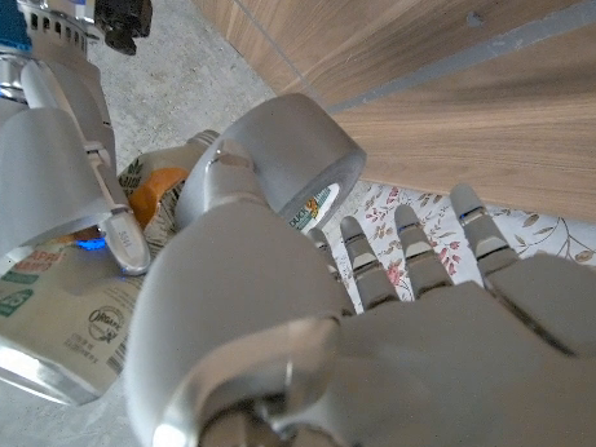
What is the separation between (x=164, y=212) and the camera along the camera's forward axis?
17.3 cm

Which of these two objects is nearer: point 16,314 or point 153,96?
point 16,314

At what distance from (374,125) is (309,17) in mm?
211

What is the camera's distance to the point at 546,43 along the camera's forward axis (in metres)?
0.232

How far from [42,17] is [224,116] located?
2.052ft

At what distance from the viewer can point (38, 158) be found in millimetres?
144

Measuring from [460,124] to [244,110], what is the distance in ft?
1.952

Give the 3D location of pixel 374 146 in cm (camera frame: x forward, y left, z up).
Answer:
(63.7, -17.4, 15.9)

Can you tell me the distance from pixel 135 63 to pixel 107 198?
73.6cm

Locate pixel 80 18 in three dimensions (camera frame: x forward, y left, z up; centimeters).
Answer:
(20.7, 14.4, 12.6)

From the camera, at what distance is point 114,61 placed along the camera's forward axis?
723 mm

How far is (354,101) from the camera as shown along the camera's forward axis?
21.32 inches

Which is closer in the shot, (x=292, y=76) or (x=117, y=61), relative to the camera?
(x=292, y=76)

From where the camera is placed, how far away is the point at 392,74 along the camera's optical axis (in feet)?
1.330

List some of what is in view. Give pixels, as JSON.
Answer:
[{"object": "grey duct-tape roll", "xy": [295, 151]}]

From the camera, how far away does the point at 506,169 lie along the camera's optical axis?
386 millimetres

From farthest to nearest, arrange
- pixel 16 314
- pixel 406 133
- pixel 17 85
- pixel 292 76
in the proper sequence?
pixel 292 76 > pixel 406 133 > pixel 17 85 > pixel 16 314

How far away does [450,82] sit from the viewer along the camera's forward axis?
340 mm
